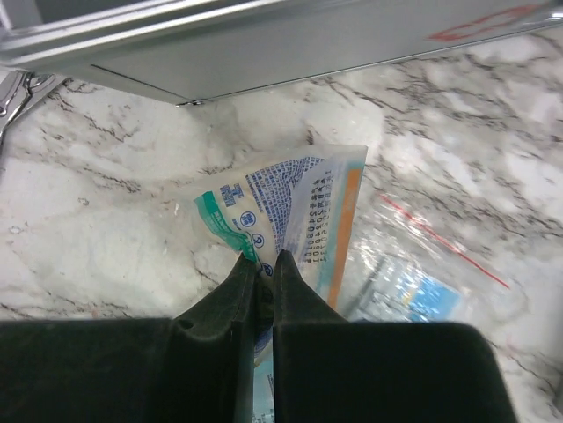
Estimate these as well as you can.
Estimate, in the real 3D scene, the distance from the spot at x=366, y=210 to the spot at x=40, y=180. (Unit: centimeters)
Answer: 17.8 cm
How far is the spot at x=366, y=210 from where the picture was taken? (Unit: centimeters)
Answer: 18.8 cm
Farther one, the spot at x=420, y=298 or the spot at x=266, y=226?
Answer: The spot at x=420, y=298
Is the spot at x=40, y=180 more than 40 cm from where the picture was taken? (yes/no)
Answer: No
